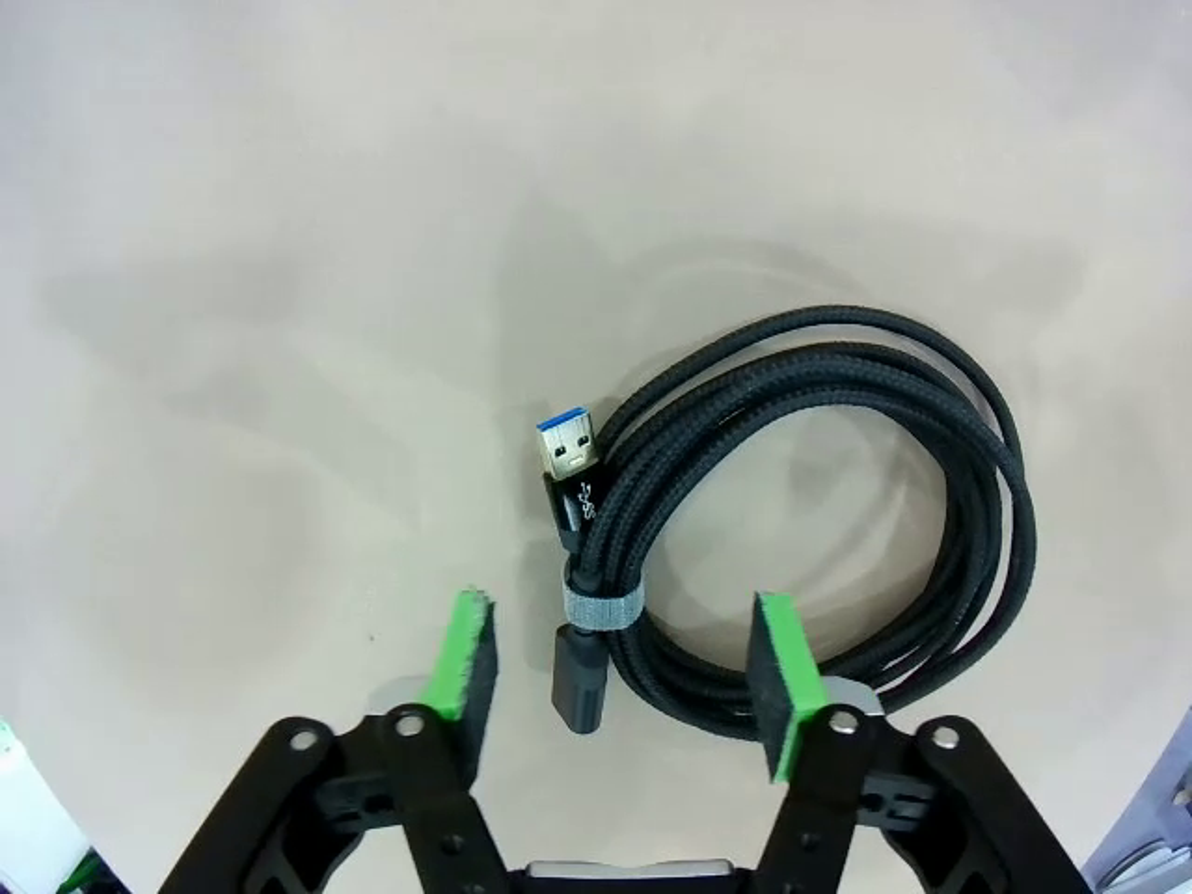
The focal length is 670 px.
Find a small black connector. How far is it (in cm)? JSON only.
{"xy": [574, 677], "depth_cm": 16.9}
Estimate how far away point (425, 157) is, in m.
0.136
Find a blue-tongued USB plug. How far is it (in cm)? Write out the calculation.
Pixel: (572, 442)
Endpoints: (559, 414), (585, 532)
Size in pixels = sqrt((585 - 559)^2 + (532 - 414)^2) = 121 px
Real size: about 2.8 cm
Distance from the camera = focal length * real size / size in pixels = 670 * 2.8 / 121 = 15.5 cm
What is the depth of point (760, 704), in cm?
12.4
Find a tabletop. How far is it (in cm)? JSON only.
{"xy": [282, 280], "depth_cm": 14.7}
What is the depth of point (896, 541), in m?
0.176
